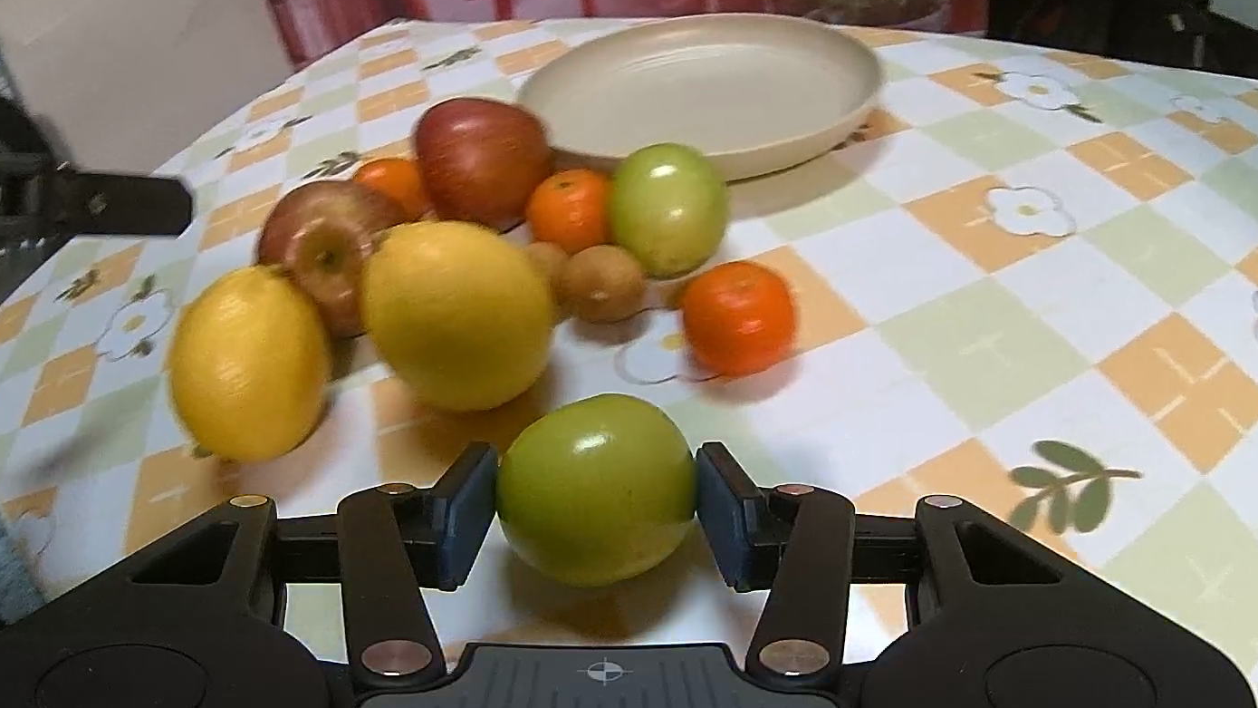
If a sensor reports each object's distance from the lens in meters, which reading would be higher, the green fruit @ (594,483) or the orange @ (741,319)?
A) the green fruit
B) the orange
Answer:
B
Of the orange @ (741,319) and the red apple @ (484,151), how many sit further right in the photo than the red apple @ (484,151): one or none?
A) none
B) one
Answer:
B
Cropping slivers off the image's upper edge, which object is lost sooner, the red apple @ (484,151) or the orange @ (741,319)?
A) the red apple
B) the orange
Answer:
A
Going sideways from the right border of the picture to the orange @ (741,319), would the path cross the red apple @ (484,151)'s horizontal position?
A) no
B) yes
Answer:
A
